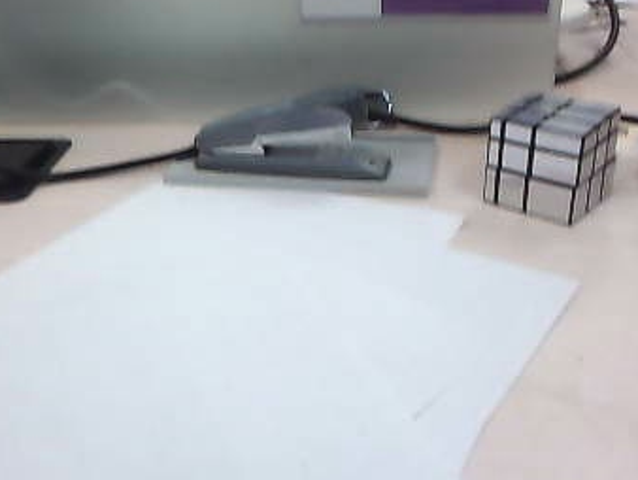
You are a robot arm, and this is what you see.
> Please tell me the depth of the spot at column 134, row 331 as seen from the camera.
Approx. 424 mm
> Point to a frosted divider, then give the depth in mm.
column 25, row 4, 651 mm
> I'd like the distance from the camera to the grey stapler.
Approx. 571 mm
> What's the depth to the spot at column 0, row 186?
Approx. 570 mm
